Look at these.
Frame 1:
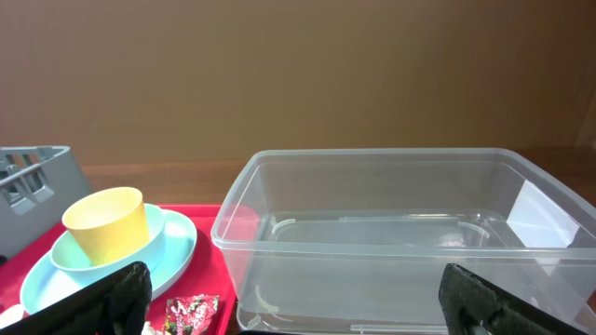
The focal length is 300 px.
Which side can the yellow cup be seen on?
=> Left.
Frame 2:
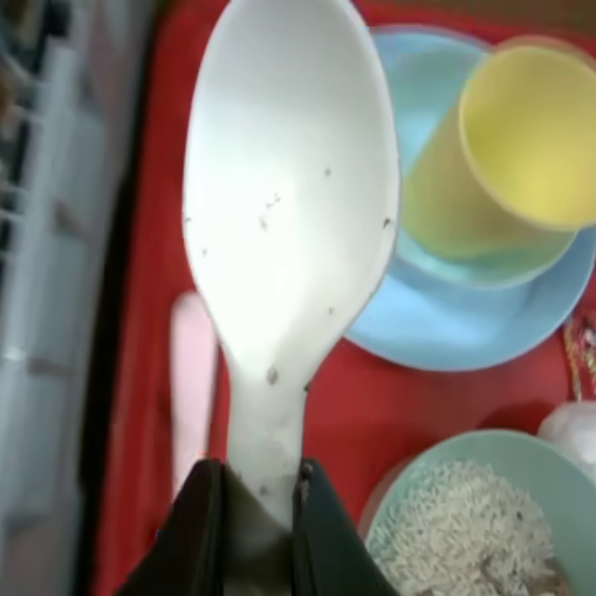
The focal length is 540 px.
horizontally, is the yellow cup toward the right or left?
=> Right.
